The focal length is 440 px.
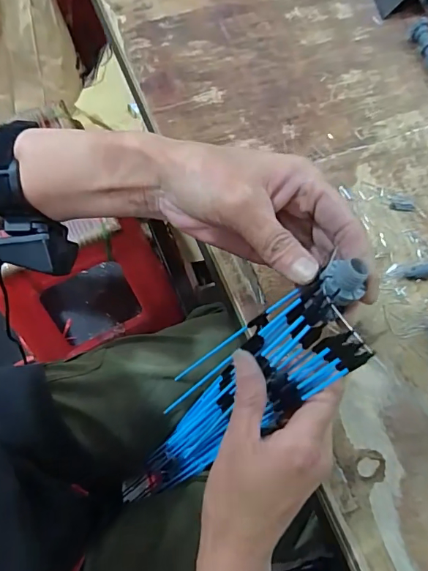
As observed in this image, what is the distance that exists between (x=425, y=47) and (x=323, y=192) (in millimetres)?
373

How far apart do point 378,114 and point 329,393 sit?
343 mm

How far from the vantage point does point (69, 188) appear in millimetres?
317

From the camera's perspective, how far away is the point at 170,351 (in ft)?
1.421

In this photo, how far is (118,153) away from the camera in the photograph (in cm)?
29.4

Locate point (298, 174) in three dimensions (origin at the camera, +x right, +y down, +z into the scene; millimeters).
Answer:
(47, -56, 256)

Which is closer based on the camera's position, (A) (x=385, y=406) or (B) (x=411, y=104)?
(A) (x=385, y=406)

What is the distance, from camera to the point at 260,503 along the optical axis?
0.238 metres

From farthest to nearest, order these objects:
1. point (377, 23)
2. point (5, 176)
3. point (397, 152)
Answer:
point (377, 23) > point (397, 152) > point (5, 176)

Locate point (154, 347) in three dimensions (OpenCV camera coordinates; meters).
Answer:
(-0.060, 0.069, 0.447)

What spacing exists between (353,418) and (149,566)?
0.229 metres

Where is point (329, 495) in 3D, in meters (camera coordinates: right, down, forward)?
(0.086, 0.158, 0.304)

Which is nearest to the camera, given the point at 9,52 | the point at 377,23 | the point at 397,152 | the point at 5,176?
the point at 5,176

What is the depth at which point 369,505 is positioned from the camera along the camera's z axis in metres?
0.300

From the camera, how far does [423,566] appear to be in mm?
282

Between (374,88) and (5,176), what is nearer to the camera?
(5,176)

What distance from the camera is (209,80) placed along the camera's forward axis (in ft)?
1.673

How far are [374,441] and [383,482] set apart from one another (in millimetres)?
31

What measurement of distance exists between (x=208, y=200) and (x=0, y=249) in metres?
0.196

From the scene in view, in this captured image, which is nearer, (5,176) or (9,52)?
(5,176)

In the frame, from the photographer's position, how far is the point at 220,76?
0.511 m

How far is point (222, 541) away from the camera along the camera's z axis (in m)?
0.243
